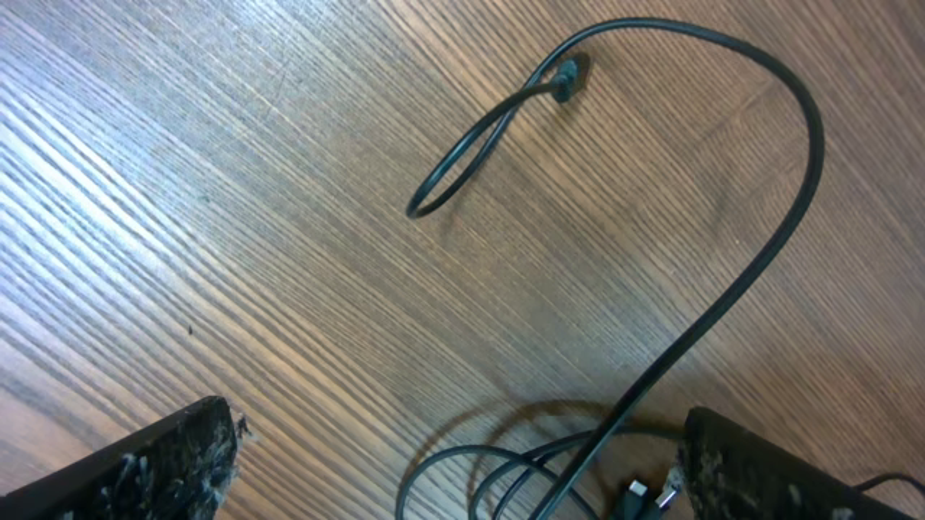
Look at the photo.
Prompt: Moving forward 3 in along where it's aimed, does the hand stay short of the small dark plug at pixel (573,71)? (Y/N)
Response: Y.

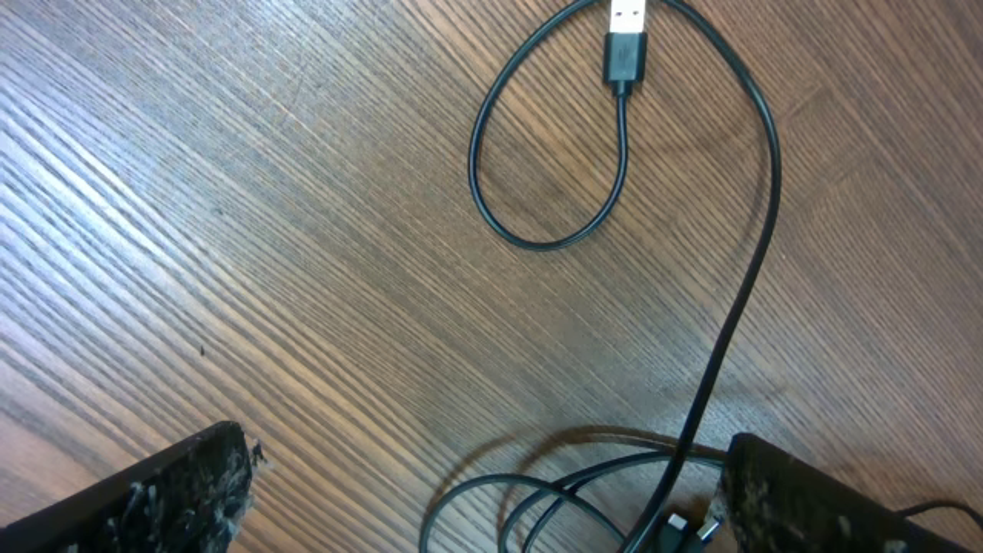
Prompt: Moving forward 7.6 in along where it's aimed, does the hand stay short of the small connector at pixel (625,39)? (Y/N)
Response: N.

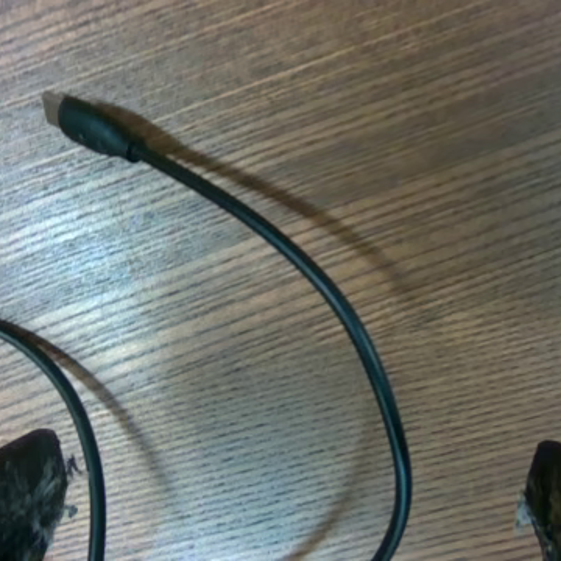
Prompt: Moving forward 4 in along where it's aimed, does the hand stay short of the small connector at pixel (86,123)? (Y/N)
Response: N.

